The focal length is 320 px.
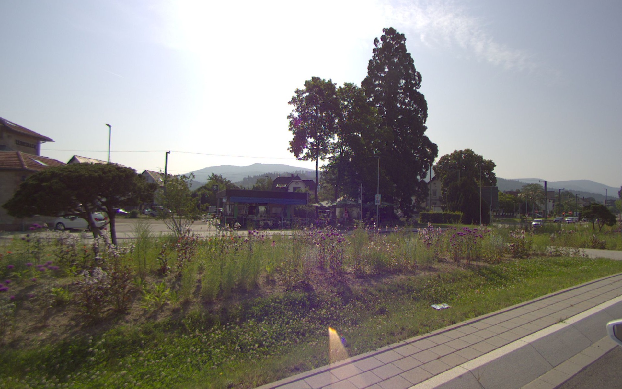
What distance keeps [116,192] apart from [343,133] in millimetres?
33279

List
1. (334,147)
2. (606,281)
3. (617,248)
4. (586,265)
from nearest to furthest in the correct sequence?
(606,281)
(586,265)
(617,248)
(334,147)

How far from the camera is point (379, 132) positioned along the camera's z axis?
37.4 meters

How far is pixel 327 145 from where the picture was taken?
39917 mm

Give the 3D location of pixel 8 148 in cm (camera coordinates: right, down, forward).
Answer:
(-2685, -406, 2813)

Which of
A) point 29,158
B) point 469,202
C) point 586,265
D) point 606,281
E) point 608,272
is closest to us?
point 606,281

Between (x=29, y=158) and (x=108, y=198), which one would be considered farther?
(x=29, y=158)

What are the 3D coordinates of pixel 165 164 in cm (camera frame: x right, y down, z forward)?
(-2347, -493, 5052)

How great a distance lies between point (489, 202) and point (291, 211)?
39765mm

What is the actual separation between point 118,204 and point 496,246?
9.46m

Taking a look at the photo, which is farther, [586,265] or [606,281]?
[586,265]

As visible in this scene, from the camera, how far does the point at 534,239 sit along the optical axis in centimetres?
992

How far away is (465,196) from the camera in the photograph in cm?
5403

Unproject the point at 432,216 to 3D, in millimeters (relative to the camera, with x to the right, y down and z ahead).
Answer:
(18841, 2959, 50437)

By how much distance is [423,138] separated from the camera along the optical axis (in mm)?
45287

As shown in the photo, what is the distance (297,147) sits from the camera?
36.3 m

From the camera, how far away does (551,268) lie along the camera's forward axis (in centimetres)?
718

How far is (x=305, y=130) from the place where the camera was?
36.8m

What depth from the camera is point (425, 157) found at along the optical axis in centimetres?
4760

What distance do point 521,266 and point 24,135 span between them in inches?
1634

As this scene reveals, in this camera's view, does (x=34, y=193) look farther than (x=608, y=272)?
No

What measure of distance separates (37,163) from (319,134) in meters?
25.8

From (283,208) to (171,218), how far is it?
19273 millimetres
